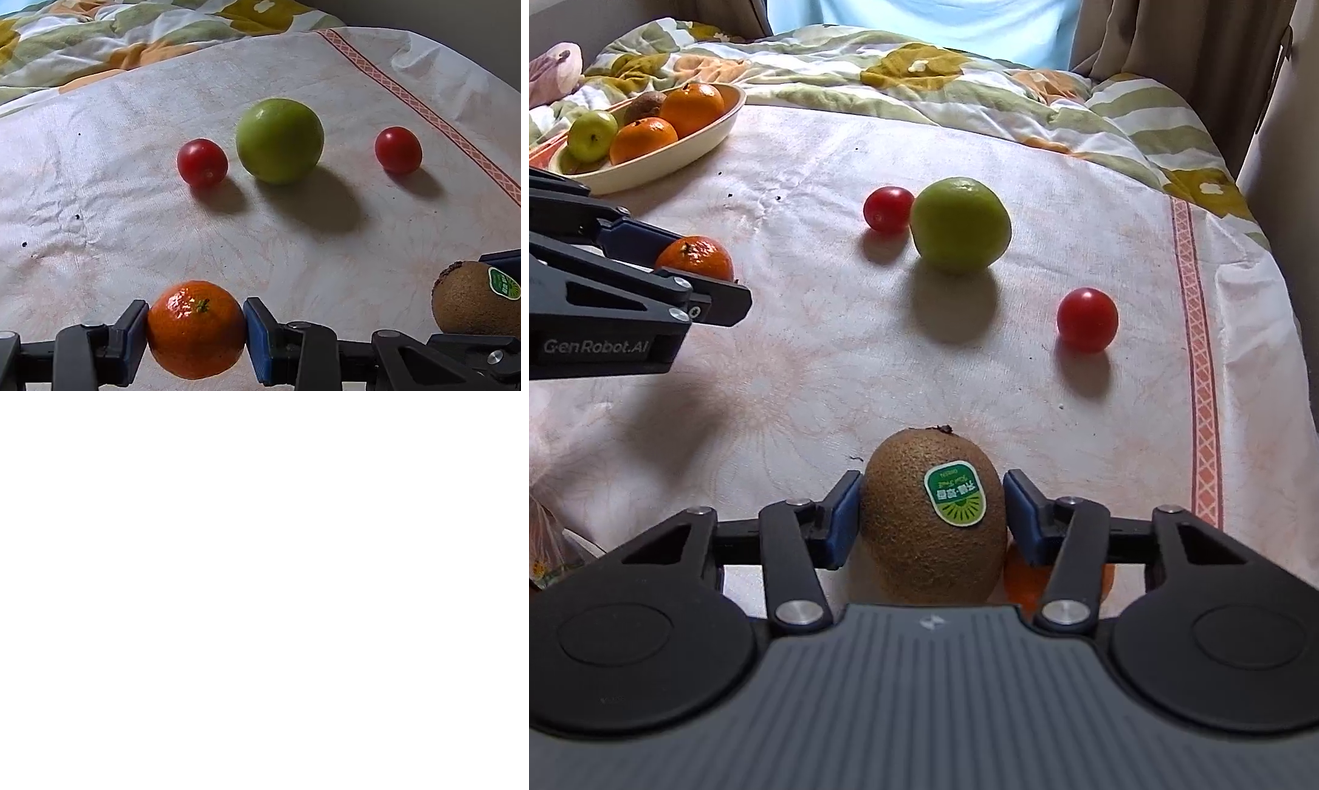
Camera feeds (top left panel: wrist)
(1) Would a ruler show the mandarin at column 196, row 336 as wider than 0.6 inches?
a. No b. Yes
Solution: b. Yes
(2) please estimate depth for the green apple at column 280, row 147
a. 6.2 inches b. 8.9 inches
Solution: b. 8.9 inches
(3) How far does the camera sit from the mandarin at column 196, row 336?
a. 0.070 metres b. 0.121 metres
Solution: b. 0.121 metres
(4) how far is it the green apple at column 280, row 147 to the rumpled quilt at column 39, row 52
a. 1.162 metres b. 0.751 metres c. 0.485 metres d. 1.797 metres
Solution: b. 0.751 metres
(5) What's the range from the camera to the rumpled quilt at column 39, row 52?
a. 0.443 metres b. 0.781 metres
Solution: b. 0.781 metres
